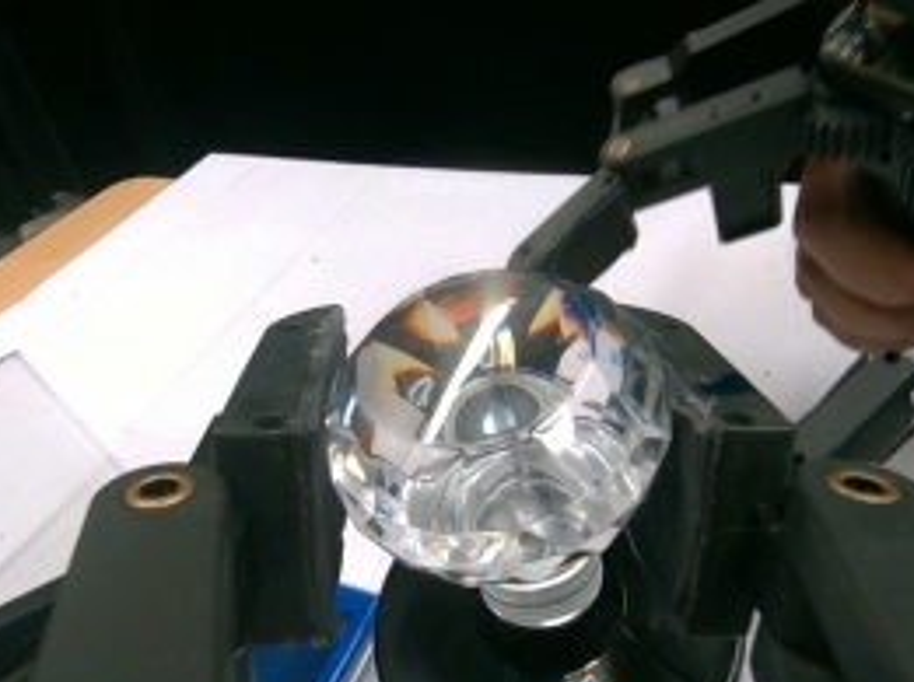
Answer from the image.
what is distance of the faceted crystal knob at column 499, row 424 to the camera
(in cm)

8.9 centimeters or so.

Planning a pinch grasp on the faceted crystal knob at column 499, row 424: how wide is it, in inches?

1.6 inches, roughly.

